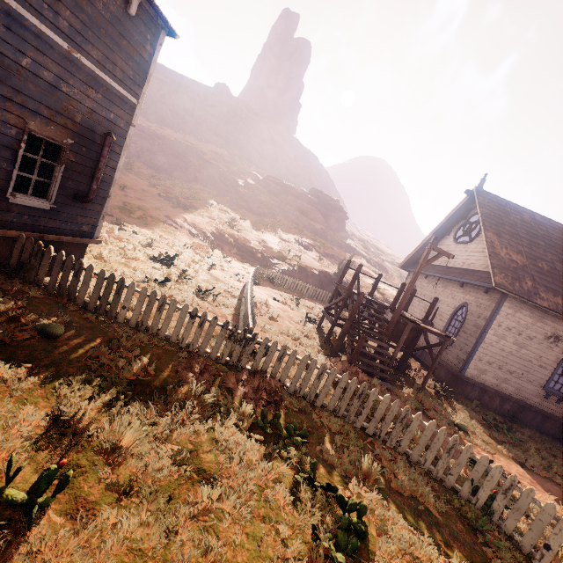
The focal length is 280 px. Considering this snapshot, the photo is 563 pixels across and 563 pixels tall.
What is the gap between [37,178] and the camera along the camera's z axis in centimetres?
630

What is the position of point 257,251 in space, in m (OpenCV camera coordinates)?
(-2.29, -2.87, 26.64)

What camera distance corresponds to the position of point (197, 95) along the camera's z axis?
61344 mm

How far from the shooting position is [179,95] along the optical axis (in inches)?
2296

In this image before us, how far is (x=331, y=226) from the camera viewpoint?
51156 millimetres

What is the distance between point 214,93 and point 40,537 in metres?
77.8

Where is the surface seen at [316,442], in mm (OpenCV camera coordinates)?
(673, 3110, 5453)

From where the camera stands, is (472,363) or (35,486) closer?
(35,486)

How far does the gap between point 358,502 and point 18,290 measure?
768cm

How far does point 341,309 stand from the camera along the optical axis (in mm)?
11453

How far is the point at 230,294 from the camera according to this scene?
12805mm

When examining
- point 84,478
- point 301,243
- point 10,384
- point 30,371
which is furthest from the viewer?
point 301,243

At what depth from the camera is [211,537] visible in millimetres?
3041

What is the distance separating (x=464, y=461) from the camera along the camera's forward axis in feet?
18.2

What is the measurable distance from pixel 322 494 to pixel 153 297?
16.5 feet

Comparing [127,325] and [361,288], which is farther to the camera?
[361,288]

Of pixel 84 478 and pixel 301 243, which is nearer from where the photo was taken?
pixel 84 478

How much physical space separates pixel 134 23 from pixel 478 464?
12.2 meters

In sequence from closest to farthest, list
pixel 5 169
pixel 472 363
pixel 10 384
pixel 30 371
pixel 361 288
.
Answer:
pixel 10 384, pixel 30 371, pixel 5 169, pixel 472 363, pixel 361 288

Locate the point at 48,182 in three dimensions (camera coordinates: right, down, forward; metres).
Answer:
(-5.42, -2.31, 6.56)

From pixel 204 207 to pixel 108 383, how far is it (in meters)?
29.9

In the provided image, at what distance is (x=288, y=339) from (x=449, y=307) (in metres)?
10.0

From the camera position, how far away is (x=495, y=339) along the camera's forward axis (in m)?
12.0
